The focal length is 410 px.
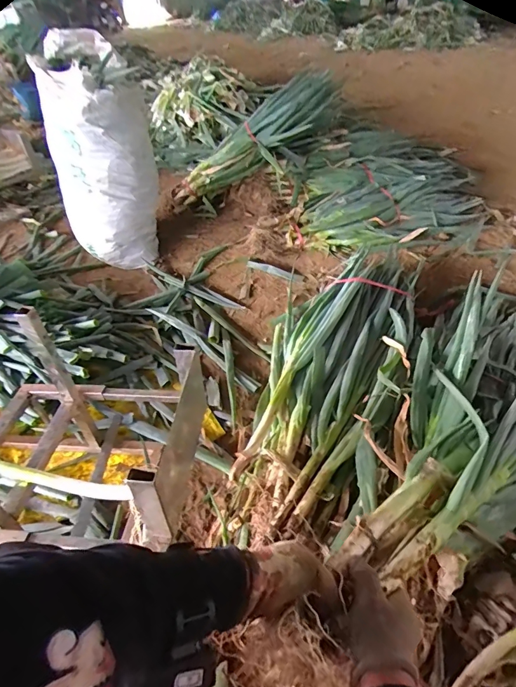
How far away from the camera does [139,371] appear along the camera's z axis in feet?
3.896

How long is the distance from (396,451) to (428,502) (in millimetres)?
187

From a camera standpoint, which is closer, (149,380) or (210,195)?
(149,380)

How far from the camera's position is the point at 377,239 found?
1.588 m

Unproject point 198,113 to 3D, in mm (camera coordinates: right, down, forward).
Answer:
(-360, -1391, 2459)

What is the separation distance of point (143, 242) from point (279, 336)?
0.773 meters

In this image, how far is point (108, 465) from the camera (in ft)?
3.139

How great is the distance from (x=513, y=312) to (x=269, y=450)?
0.843 meters

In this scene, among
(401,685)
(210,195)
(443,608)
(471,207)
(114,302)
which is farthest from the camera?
(210,195)

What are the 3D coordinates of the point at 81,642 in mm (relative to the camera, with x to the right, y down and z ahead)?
(-123, 209, 283)

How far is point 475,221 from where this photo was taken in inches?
65.94

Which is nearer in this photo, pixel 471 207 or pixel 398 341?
pixel 398 341

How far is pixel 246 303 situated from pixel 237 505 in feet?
2.449

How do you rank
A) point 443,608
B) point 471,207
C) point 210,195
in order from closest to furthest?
point 443,608 → point 471,207 → point 210,195

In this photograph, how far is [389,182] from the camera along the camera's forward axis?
1.758 m

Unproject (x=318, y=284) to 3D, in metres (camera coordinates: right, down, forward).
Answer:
(0.214, -0.210, 1.449)

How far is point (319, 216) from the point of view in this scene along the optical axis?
1.642 meters

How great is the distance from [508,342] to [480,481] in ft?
1.774

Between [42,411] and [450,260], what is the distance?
142.8 centimetres

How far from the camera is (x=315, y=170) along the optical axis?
1958mm

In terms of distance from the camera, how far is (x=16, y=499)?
715 mm

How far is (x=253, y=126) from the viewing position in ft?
5.862

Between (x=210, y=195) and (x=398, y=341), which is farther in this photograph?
(x=210, y=195)
